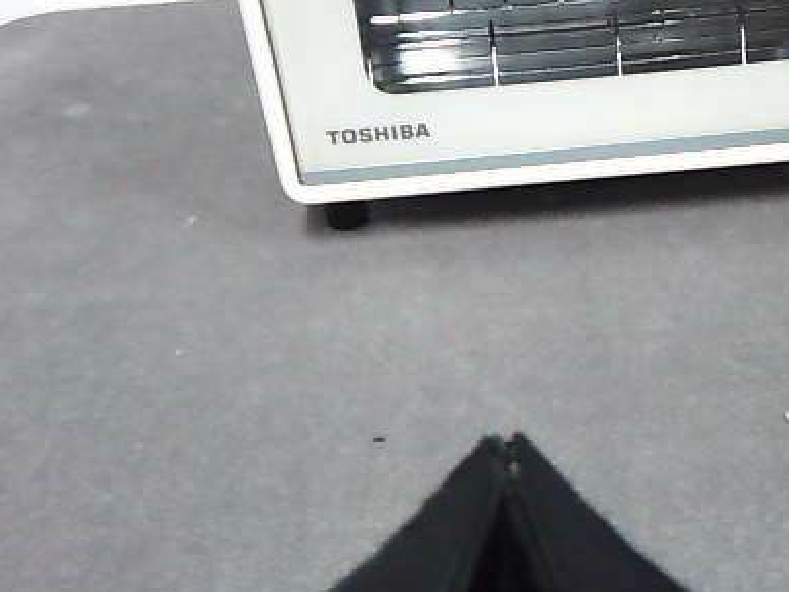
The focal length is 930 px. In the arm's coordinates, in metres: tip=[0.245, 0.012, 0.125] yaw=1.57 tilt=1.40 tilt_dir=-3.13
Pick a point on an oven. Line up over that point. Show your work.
Oven: at (693, 134)
Where the gripper would land: below the image
Gap right in the image ≈ 0.074 m
Gap up in the image ≈ 0.271 m
Image right, in the arm's axes = (cos(yaw), sin(yaw)) = (cos(1.57), sin(1.57)) = (0.001, 1.000)
Image up, in the arm's axes = (-sin(yaw), cos(yaw)) = (-1.000, 0.001)
Move = gap right × image right + gap up × image up = 0.074 × (0.001, 1.000) + 0.271 × (-1.000, 0.001) = (-0.271, 0.074) m
New position = tip + move = (0.245, 0.012) + (-0.271, 0.074) = (-0.026, 0.086) m
Distance to move = √((-0.271)² + 0.074²) = 0.281 m
Lined up already (within 0.02 m)? 0.281 ≥ 0.02, so no
